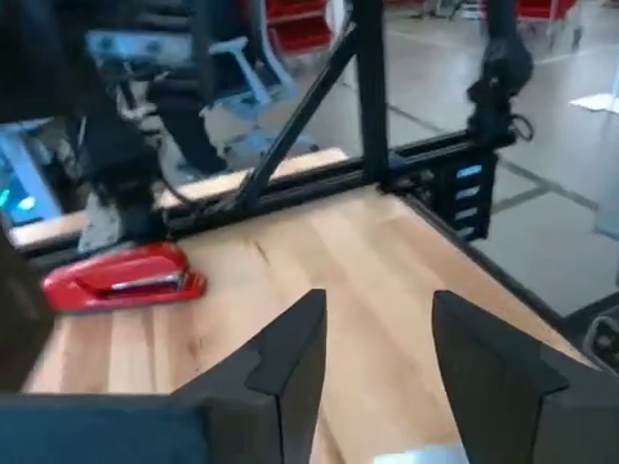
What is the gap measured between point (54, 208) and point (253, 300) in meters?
2.136

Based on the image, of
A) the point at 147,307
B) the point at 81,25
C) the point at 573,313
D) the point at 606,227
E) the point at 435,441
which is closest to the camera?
the point at 81,25

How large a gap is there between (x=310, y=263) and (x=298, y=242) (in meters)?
0.054

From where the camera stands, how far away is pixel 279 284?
1.691 ft

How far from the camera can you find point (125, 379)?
425 mm

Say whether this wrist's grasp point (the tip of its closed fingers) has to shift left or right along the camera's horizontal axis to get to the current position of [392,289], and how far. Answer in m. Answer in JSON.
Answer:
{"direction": "right", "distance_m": 0.077}

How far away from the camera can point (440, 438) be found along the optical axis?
0.322 m

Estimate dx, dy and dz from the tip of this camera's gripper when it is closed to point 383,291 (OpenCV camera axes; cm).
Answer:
(6.6, 4.9, 36.9)

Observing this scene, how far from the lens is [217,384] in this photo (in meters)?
0.060

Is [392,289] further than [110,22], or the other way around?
[392,289]

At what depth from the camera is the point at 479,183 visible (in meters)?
0.758

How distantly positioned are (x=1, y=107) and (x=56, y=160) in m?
2.545

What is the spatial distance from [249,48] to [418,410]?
8.647 feet

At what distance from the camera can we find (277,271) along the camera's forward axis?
539mm

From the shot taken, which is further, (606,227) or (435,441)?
(606,227)

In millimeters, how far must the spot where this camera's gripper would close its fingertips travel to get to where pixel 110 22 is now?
180

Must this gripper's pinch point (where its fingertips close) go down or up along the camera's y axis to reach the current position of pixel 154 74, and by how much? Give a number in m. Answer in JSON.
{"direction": "up", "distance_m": 0.096}

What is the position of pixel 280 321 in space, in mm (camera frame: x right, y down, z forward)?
(-6, 18, 83)

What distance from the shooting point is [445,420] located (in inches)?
13.14

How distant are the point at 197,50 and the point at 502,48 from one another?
2.086ft

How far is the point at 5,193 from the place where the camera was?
2.304m

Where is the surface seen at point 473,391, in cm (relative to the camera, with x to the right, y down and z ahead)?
(3.2, 3.1, 7.9)

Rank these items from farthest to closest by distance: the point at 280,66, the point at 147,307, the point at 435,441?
the point at 280,66 > the point at 147,307 > the point at 435,441

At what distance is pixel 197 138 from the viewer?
2.644m

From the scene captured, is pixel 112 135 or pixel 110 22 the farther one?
pixel 112 135

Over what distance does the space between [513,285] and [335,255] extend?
0.722 feet

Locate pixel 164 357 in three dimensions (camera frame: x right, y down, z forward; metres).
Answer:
(-0.148, 0.130, 0.442)
